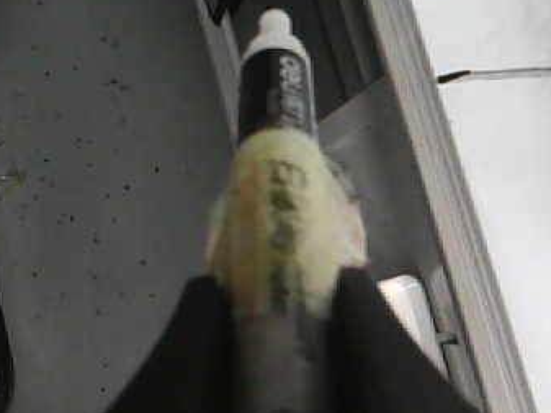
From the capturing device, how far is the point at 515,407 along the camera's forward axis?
0.322 meters

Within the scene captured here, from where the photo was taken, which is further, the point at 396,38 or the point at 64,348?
the point at 64,348

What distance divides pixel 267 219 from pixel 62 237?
40.36 inches

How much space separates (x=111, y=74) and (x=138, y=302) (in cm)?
33.0

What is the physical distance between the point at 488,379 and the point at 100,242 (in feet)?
2.786

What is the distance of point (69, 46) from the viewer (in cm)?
115.0

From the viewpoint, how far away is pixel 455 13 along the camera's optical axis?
32.2cm

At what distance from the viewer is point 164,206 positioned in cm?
113.7

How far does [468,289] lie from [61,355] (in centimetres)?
84.8

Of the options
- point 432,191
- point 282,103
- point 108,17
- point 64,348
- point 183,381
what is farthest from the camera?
point 108,17

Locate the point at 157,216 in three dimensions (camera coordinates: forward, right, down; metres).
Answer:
(1.134, -0.166, 0.013)

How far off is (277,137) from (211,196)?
1.027 m

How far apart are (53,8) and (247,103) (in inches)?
43.13

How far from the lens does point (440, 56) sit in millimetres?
327

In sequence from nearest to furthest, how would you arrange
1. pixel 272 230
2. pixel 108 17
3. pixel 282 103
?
1. pixel 272 230
2. pixel 282 103
3. pixel 108 17

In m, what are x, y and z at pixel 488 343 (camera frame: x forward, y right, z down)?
(0.325, 0.084, 0.054)

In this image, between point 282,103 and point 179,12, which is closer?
point 282,103

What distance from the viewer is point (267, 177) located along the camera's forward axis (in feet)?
0.409

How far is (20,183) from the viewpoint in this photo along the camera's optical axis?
110.1cm

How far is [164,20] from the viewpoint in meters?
1.186

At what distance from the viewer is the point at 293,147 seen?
13.0 cm

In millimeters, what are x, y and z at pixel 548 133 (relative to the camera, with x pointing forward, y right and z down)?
(306, 104, -28)
